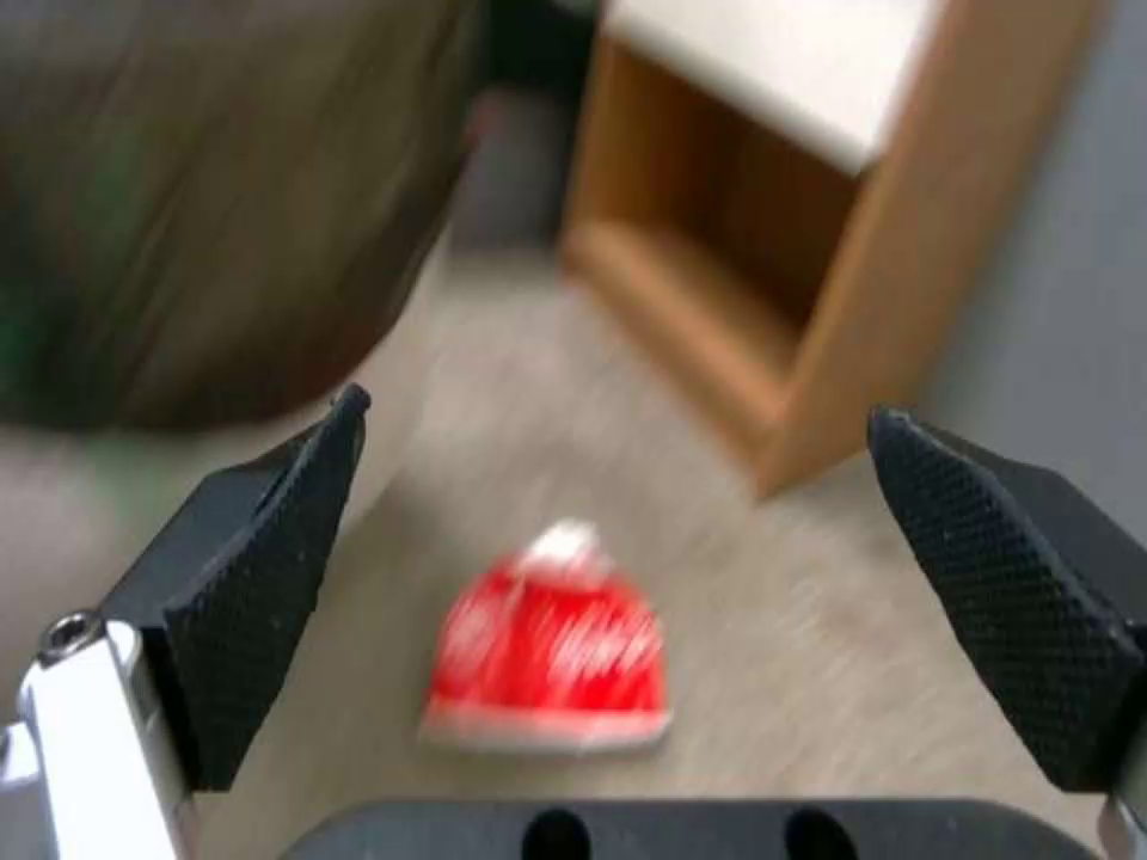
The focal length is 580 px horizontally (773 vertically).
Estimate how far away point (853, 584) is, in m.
0.563
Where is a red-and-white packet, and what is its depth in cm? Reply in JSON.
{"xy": [551, 646], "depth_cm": 36.9}
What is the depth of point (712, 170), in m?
0.902
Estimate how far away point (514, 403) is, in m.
0.613
